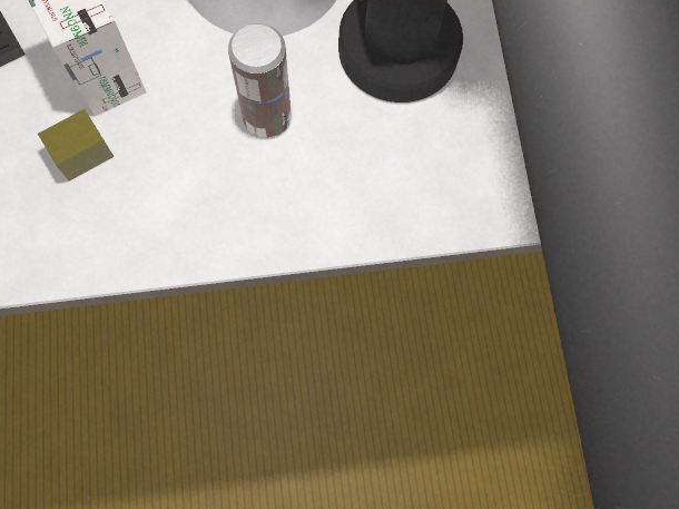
What's the distance to the block at 76,145 from the camera position?
about 28.4 in
Give the 3D distance separating the can at 261,78 and the box at 88,46.
about 6.7 in
How far is the block at 76,145 away from pixel 68,123?
about 1.1 in
How far does pixel 133,67 sit from pixel 285,60?
about 7.0 in
What's the distance from my viewpoint to pixel 52,91?
about 30.8 in
Of pixel 285,60 and pixel 343,56, which one is farther from the camera?
pixel 343,56
How far is pixel 52,91 from pixel 188,193?
about 7.7 in
Depth estimate for pixel 371,270, please.
about 29.5 in
